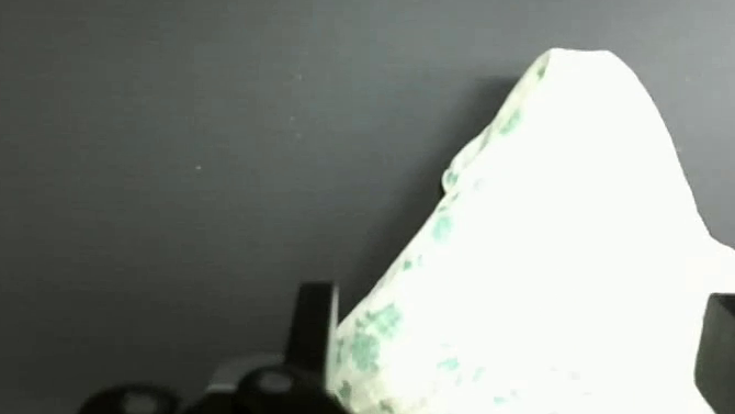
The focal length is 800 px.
What's the distance from my viewpoint to the cloth at pixel [589, 275]?
The cloth at pixel [589, 275] is at a depth of 8.9 in.
What's the distance from my viewpoint to pixel [526, 193]?
Pixel [526, 193] is at a depth of 9.3 in.
What's the distance from my viewpoint to pixel [162, 20]?
Pixel [162, 20] is at a depth of 11.3 in.
What's the distance from my viewpoint to pixel [678, 48]?
Pixel [678, 48] is at a depth of 11.1 in.
What's the distance from my viewpoint to pixel [724, 198]?
Pixel [724, 198] is at a depth of 11.3 in.
